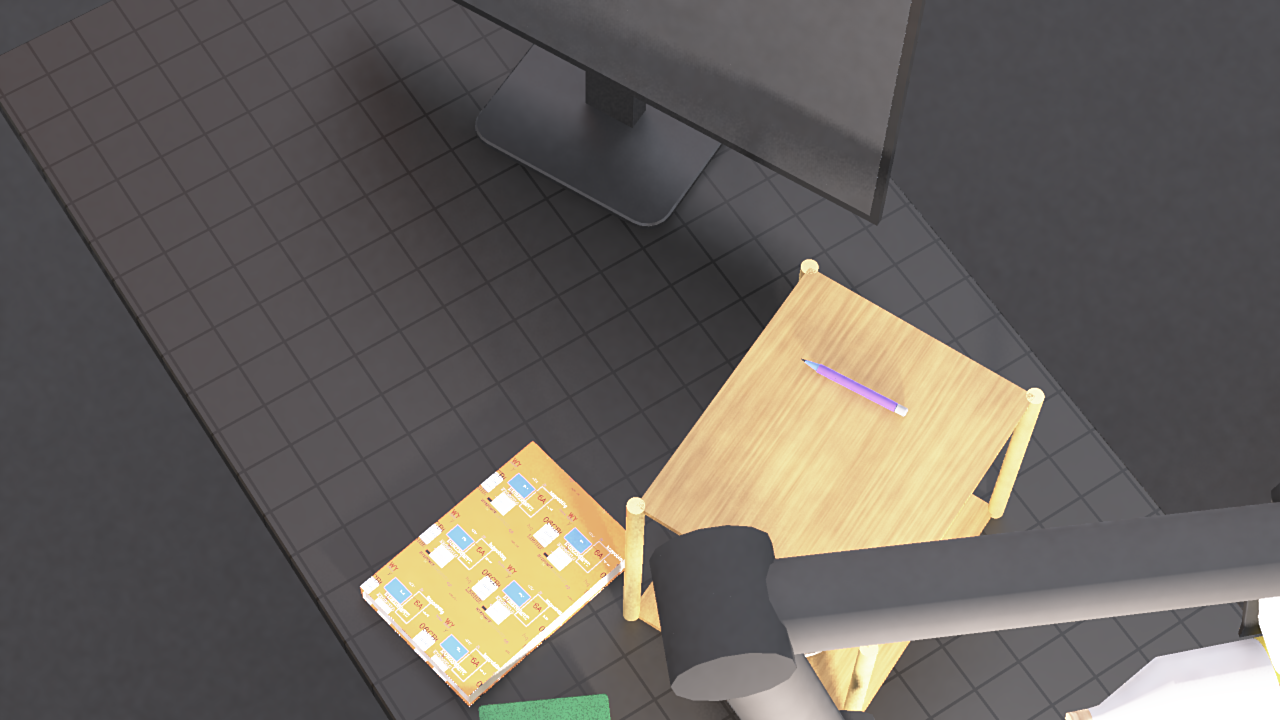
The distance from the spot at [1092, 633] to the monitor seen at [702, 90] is 0.61 m.
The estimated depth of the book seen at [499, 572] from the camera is 2.26 m.
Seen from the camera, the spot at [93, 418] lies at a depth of 3.39 m.
